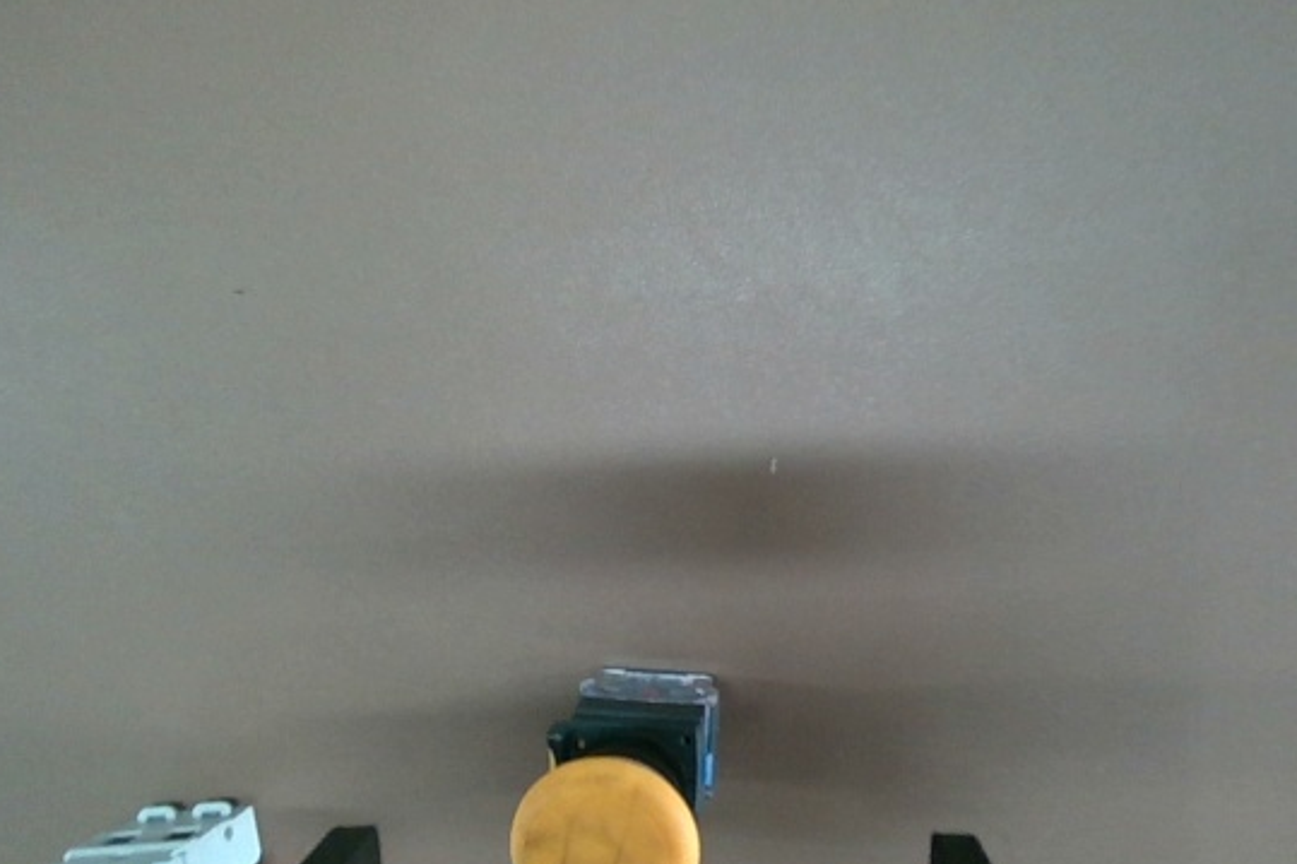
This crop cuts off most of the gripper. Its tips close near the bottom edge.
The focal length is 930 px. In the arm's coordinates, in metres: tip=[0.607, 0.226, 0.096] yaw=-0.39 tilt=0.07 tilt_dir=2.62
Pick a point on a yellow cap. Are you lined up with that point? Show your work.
Yellow cap: pixel (605, 833)
Where the gripper would land: (680, 795)
Offset right in the image ≈ -0.015 m
Offset up in the image ≈ -0.006 m
Image right, in the arm's axes = (cos(yaw), sin(yaw)) = (cos(-0.39), sin(-0.39)) = (0.925, -0.380)
Image up, in the arm's axes = (-sin(yaw), cos(yaw)) = (0.380, 0.925)
Move = offset right · image right + offset up · image up = -0.015 · (0.925, -0.380) + (-0.006) · (0.380, 0.925) = (-0.016, 0.000) m
Goal = tip + move = (0.607, 0.226) + (-0.016, 0.000) = (0.591, 0.226) m
Length of the move = √((-0.016)² + 0.000²) = 0.016 m
Lined up (within 0.02 m)? 0.016 < 0.02, so yes
